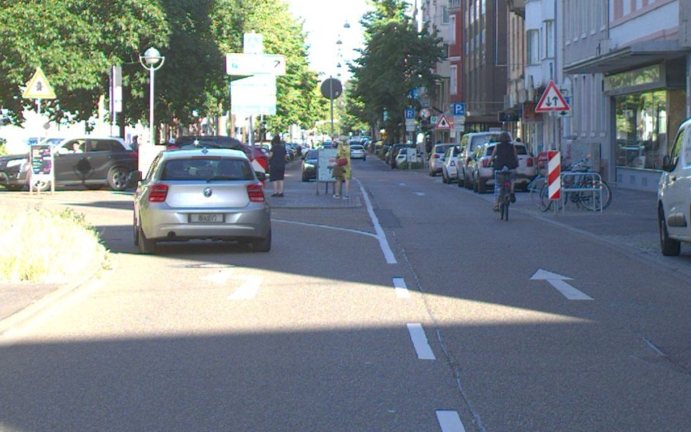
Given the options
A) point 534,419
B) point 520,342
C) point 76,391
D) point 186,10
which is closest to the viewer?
point 534,419

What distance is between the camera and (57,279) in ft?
77.2

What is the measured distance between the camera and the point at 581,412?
12.9 m

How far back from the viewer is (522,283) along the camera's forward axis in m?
23.2

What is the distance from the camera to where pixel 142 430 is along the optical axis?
11.8 meters

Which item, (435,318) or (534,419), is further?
(435,318)

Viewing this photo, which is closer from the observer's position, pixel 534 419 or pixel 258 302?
pixel 534 419

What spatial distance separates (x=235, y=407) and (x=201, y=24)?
64779mm

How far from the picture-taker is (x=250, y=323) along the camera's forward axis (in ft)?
61.1

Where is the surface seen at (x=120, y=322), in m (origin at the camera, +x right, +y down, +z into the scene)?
(-1.85, 0.87, 18.73)

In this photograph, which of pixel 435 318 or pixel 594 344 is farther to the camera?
pixel 435 318

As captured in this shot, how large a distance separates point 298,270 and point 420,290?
12.5 feet

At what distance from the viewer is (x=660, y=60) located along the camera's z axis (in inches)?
2553

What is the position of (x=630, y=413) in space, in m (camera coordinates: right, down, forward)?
(1.63, 1.12, 13.00)

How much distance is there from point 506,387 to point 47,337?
463 cm

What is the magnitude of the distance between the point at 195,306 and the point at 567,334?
4.00 metres

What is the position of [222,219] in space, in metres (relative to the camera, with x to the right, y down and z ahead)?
(-1.59, 0.05, 29.30)

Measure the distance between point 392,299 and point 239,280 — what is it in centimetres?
338

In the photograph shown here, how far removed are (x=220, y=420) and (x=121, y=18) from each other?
2423 inches

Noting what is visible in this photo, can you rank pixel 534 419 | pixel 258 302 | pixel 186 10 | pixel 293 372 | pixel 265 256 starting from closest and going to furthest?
pixel 534 419, pixel 293 372, pixel 258 302, pixel 265 256, pixel 186 10

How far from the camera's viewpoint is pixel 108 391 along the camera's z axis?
535 inches

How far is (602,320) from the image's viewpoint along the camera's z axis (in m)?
19.0

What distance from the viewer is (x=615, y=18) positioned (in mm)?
78344
